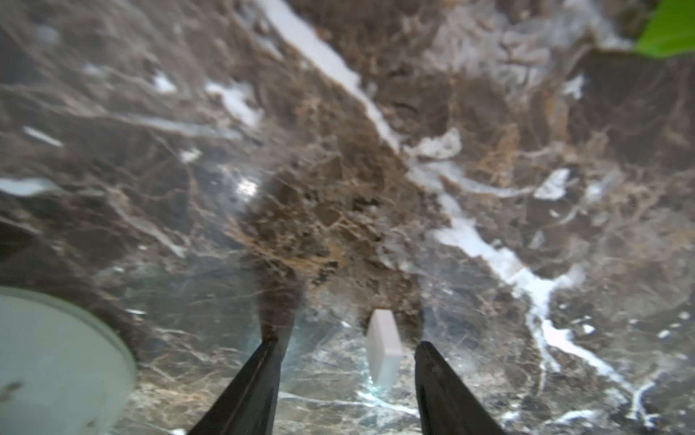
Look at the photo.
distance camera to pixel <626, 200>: 7.8 centimeters.
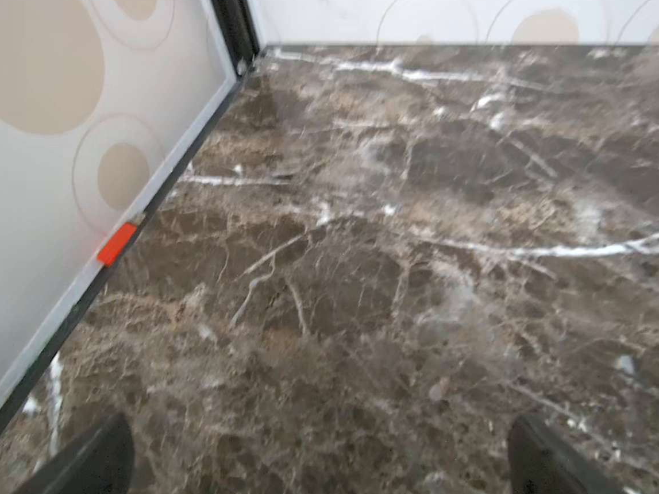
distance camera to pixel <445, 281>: 22.0 centimeters.
